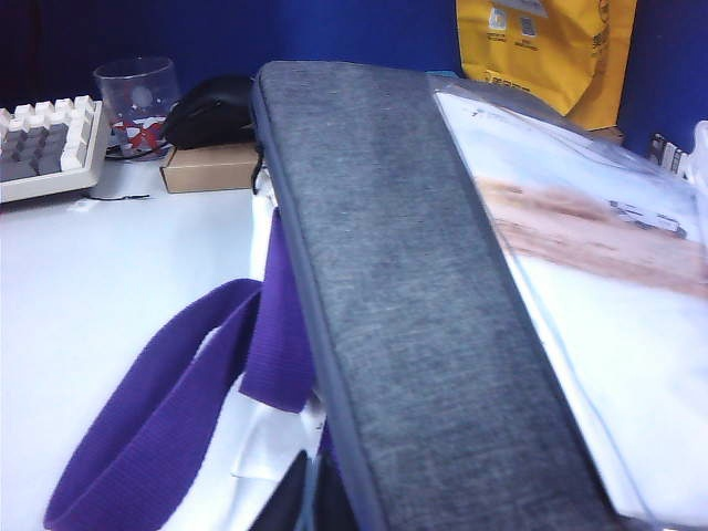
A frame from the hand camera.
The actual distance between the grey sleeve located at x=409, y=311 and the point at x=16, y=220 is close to 43cm.
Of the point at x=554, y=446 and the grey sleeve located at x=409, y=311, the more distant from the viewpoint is the grey sleeve located at x=409, y=311.
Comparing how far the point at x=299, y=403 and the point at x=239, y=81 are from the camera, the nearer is the point at x=299, y=403.
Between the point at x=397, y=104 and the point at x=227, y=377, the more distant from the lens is the point at x=397, y=104.
